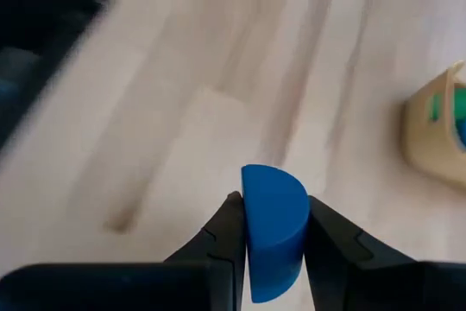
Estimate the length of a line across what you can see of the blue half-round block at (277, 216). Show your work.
Real size ≈ 4.5 cm
Edges: (273, 167), (284, 292)
Apparent size = √((284 - 273)² + (292 - 167)²) = 125 px
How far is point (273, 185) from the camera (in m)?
0.099
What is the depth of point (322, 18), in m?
0.297
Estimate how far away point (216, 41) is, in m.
0.248
